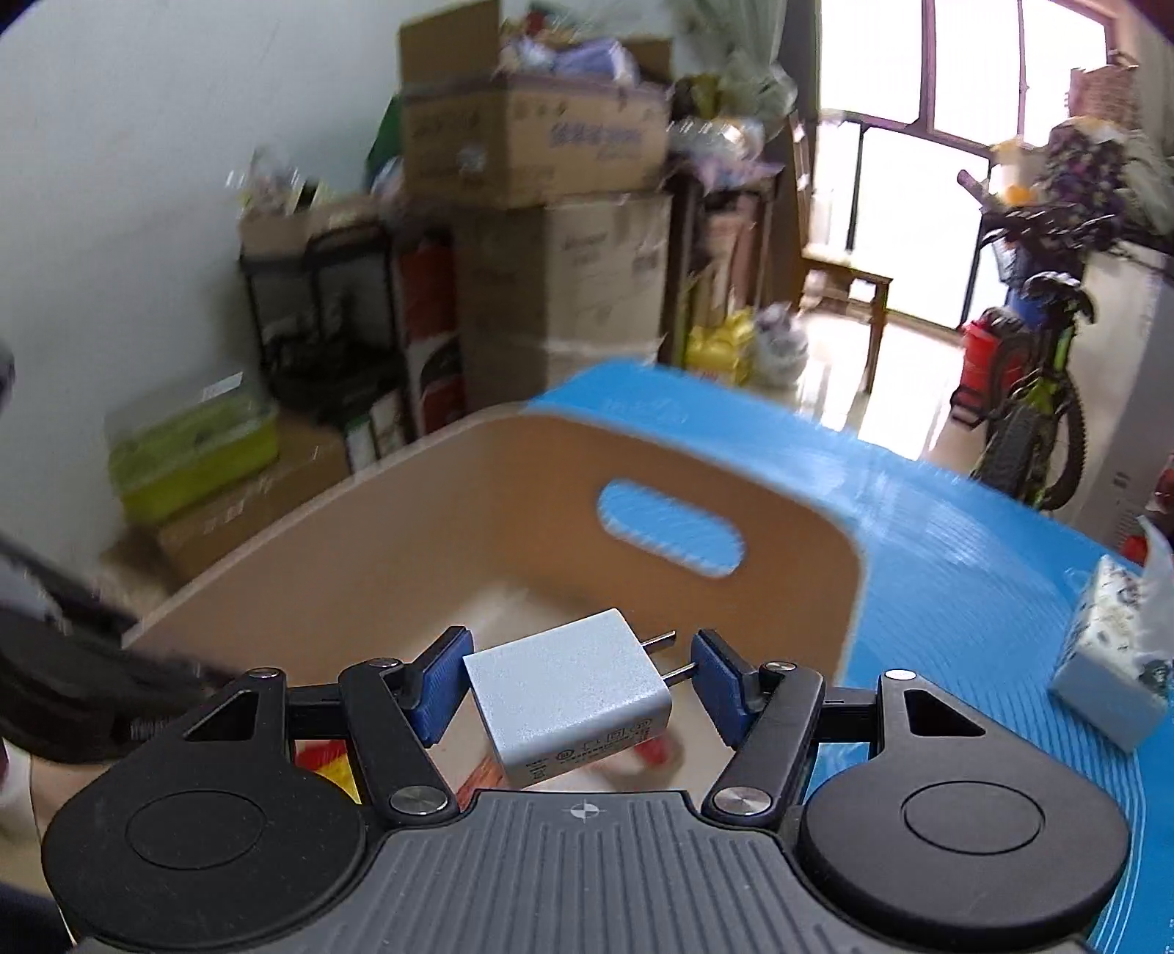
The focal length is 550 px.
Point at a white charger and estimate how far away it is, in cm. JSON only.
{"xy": [569, 694], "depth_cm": 11.2}
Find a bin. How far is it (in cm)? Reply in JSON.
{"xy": [412, 544], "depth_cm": 26.4}
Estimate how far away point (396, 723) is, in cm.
7.5
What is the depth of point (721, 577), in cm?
26.4
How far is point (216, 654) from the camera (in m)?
0.182
